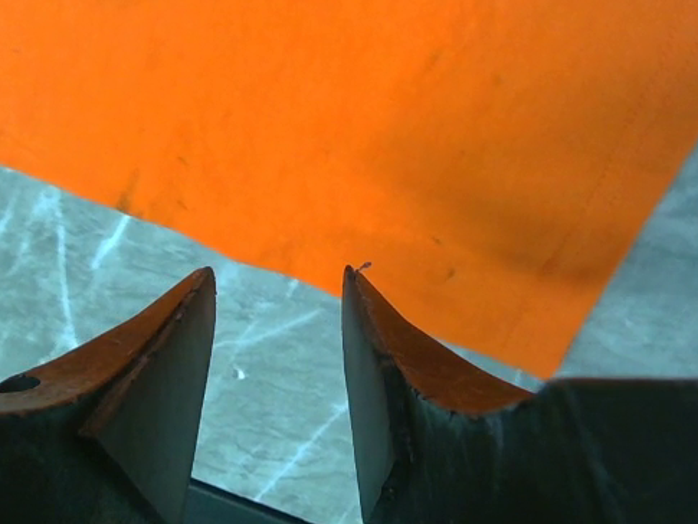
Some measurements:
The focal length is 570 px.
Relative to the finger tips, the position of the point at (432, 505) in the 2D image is lower.
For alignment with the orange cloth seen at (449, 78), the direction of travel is right.
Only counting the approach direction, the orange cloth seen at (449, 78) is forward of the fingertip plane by 7.7 centimeters.
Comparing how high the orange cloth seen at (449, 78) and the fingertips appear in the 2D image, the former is higher.
